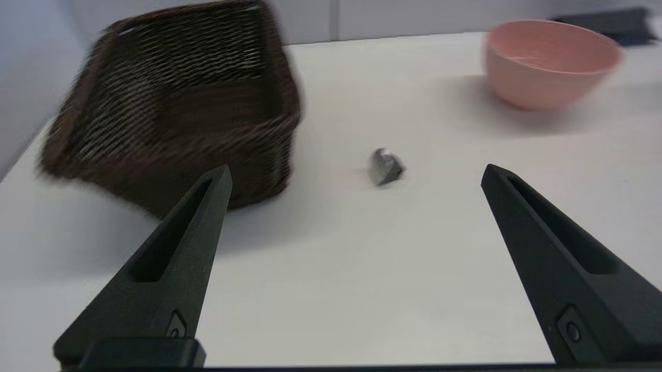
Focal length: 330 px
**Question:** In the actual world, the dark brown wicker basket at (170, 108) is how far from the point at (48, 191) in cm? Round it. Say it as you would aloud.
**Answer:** Seventeen centimetres.

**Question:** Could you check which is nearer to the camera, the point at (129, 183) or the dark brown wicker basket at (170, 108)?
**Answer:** The point at (129, 183).

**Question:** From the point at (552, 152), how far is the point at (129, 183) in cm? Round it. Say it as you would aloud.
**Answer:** Forty-two centimetres.

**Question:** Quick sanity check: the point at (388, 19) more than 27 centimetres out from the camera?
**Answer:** Yes.

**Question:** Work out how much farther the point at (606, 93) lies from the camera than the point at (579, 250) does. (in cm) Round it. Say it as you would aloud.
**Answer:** Thirty-seven centimetres.

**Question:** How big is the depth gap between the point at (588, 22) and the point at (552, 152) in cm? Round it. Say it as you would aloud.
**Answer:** Seventeen centimetres.

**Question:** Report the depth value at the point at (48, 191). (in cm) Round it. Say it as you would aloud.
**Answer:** Thirty-six centimetres.

